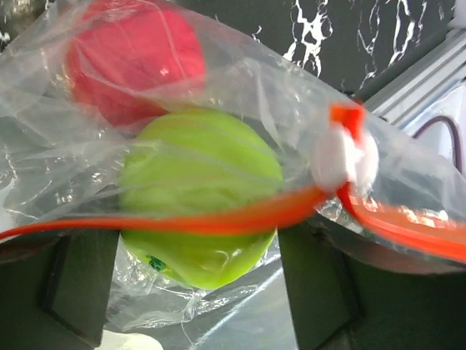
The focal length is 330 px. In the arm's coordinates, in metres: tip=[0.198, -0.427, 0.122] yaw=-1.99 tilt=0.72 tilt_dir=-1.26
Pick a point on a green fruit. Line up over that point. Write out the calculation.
Green fruit: at (200, 187)
Spot straight below the gripper: (120, 128)
Error right in the image ≈ -0.011 m, ignoring height (the point only appears right of the landing spot because of the viewpoint)
Error up in the image ≈ 0.016 m, ignoring height (the point only appears below the landing spot because of the viewpoint)
Image right, in the arm's axes = (cos(yaw), sin(yaw)) = (cos(-1.99), sin(-1.99)) = (-0.407, -0.913)
Image up, in the arm's axes = (-sin(yaw), cos(yaw)) = (0.913, -0.407)
Move = error right * image right + error up * image up = -0.011 * (-0.407, -0.913) + 0.016 * (0.913, -0.407) = (0.019, 0.004) m
New position = tip + move = (0.198, -0.427) + (0.019, 0.004) = (0.217, -0.423) m
Length of the move = sqrt(0.019^2 + 0.004^2) = 0.019 m
Lined up before moving (within 0.02 m)? 0.019 < 0.02, so yes
